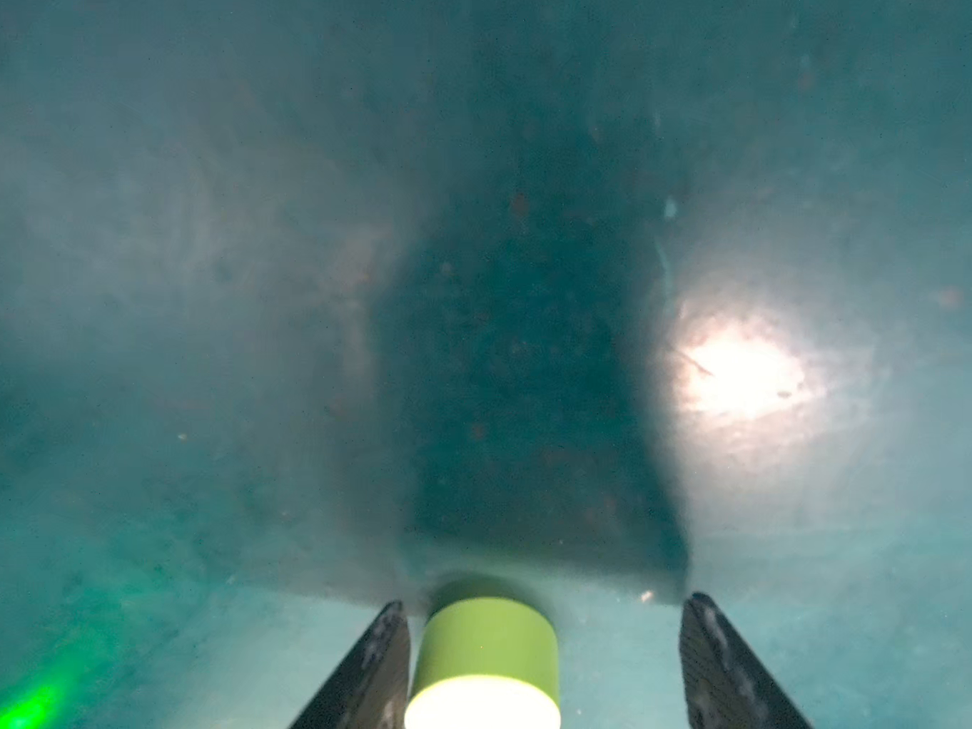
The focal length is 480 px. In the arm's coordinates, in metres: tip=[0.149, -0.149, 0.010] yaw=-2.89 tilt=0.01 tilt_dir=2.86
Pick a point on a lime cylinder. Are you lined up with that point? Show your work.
Lime cylinder: pixel (487, 659)
Going straight down, the gripper lands at: (541, 586)
Gap right in the image ~ -0.010 m
Gap up in the image ~ -0.003 m
Image right, in the arm's axes = (cos(yaw), sin(yaw)) = (cos(-2.89), sin(-2.89)) = (-0.969, -0.249)
Image up, in the arm's axes = (-sin(yaw), cos(yaw)) = (0.249, -0.969)
Move = gap right * image right + gap up * image up = -0.010 * (-0.969, -0.249) + (-0.003) * (0.249, -0.969) = (0.009, 0.005) m
Target = tip + move = (0.149, -0.149) + (0.009, 0.005) = (0.158, -0.144) m
Length of the move = sqrt(0.009**2 + 0.005**2) = 0.010 m
Lined up (within 0.02 m)? 0.010 < 0.02, so yes
